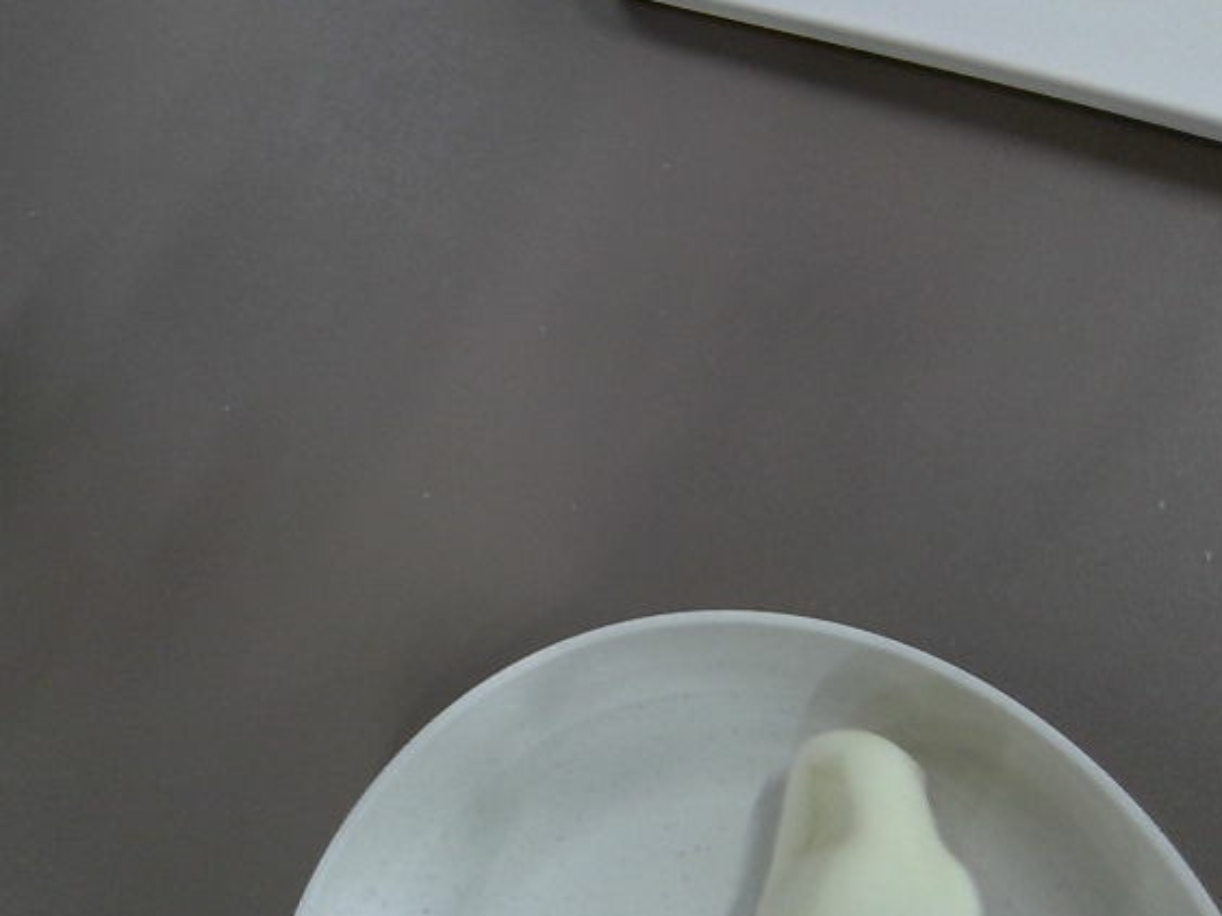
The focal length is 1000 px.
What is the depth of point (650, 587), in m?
0.268
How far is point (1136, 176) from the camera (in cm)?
27.3
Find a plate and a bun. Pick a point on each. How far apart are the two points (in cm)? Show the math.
Plate: pixel (530, 862), depth ≈ 24.1 cm
Bun: pixel (869, 906), depth ≈ 22.0 cm
Difference in the image plane ≈ 7.5 cm
Depth difference = 24.1 - 22.0 = 2.1 cm
Straight-line distance = √(difference in the image plane² + depth difference²) = √(7.5² + 2.1²) = 7.8 cm
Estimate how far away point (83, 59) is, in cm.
41.8
